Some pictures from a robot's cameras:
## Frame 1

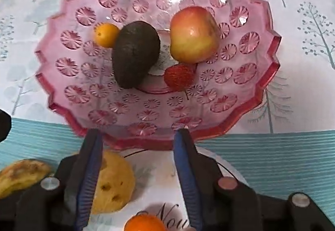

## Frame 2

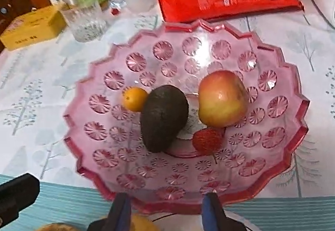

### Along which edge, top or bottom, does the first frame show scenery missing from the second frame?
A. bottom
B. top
A

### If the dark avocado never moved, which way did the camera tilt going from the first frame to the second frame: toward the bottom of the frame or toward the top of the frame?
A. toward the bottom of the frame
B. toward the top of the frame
B

